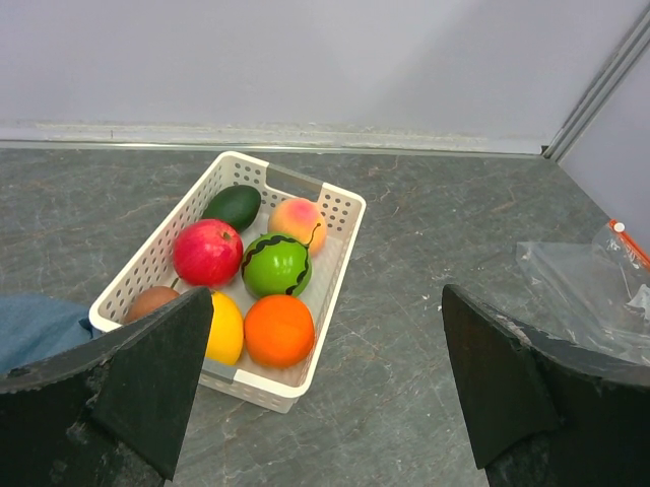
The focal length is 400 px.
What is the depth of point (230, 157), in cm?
54.0
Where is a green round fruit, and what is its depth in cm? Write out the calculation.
Location: (276, 266)
Edges: (242, 266), (311, 262)
Span in the image = √((311 − 242)² + (266 − 262)²) = 69 px
Physical span ≈ 7.8 cm
Distance from the camera = focal length × physical span ÷ span in the image = 400 × 7.8 ÷ 69 = 45.2 cm
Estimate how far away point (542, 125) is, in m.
0.909
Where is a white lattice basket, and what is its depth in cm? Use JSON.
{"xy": [274, 390], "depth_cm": 34.1}
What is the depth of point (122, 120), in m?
0.639
